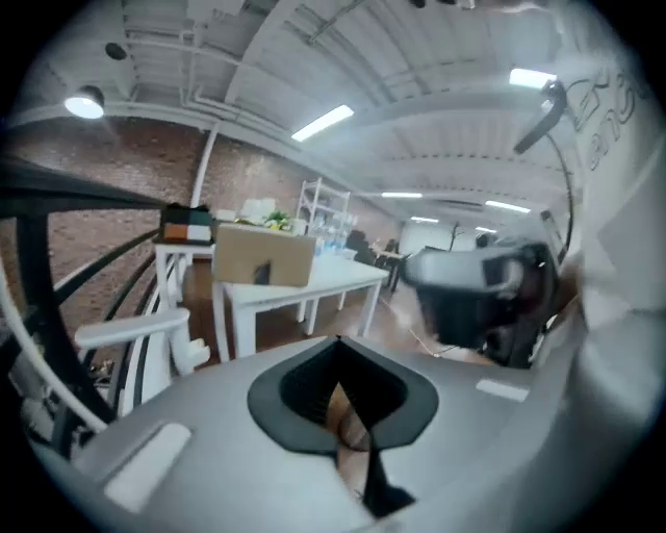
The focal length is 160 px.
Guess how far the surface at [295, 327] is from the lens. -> Its depth is about 139cm.
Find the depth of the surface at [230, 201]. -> The surface at [230, 201] sits about 252cm away.
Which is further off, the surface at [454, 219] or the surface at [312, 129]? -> The surface at [454, 219] is further.
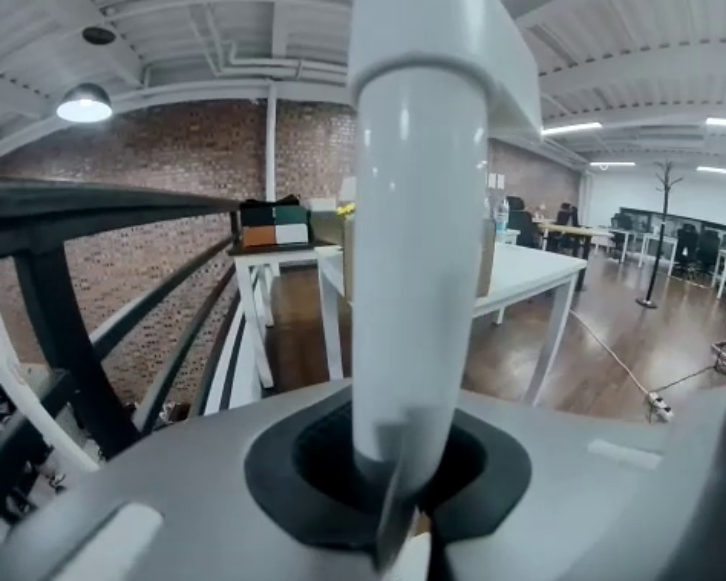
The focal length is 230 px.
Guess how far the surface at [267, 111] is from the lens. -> Its depth is about 234cm.
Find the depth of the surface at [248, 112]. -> The surface at [248, 112] sits about 234cm away.
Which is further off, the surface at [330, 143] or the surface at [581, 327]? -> The surface at [330, 143] is further.
